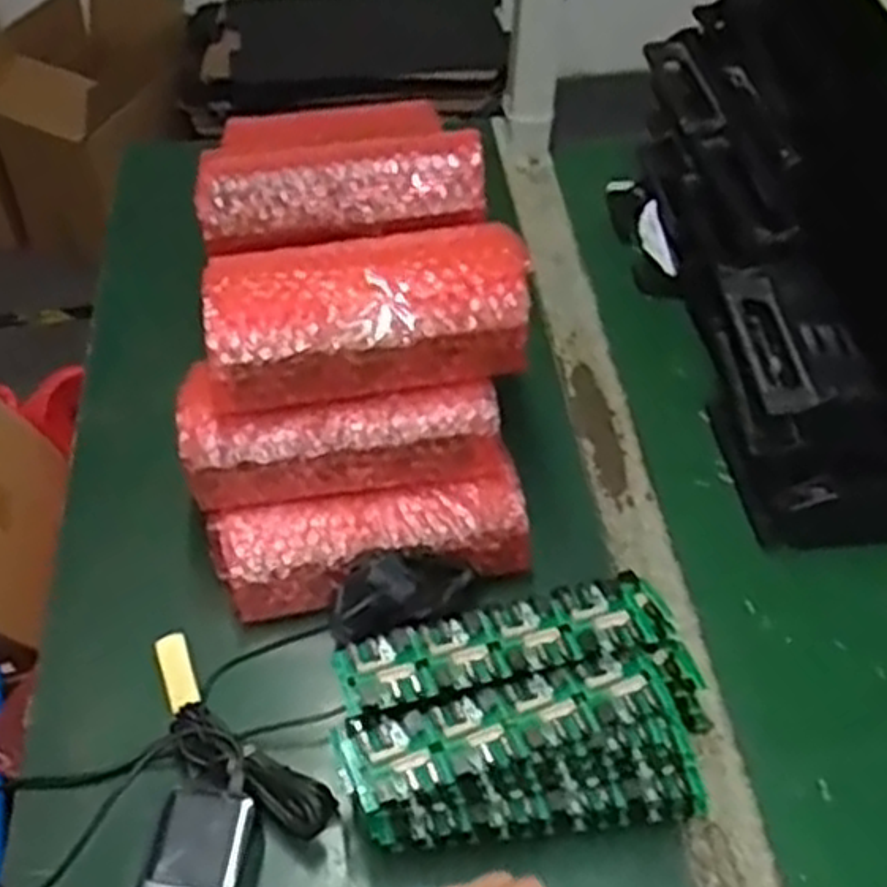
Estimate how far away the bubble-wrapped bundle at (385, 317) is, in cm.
68.7
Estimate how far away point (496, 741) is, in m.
0.563
